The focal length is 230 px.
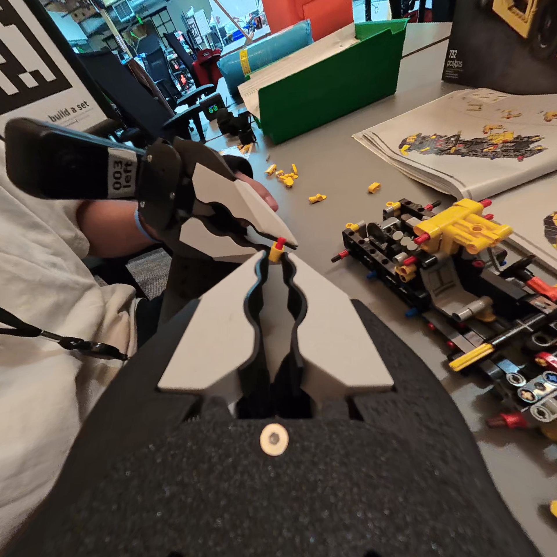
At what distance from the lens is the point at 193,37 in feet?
9.623

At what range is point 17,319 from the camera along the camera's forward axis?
200mm

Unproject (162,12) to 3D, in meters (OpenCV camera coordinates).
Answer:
(-2.114, -4.826, 4.241)

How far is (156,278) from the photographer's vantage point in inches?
60.02

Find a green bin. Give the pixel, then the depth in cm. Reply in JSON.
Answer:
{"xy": [325, 90], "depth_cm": 44.1}

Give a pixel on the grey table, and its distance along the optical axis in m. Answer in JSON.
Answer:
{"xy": [331, 168], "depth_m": 0.370}

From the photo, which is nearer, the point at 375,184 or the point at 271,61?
the point at 375,184

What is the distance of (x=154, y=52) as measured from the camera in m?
3.621

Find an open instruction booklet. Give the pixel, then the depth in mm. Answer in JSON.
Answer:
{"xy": [452, 144], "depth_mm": 300}

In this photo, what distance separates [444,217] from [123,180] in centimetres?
24.9

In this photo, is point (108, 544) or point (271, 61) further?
point (271, 61)

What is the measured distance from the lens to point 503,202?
0.222 m

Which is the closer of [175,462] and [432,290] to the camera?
[175,462]

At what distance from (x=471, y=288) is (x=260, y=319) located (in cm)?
16.9

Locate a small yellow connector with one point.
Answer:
(273,253)

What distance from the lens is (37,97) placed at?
44.5 centimetres

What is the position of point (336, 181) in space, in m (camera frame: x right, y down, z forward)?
(0.086, -0.142, 0.343)

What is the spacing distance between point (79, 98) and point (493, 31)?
29.40 inches

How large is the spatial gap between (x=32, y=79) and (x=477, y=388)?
787 mm

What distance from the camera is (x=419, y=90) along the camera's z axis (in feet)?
1.478

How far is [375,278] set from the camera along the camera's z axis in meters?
0.219
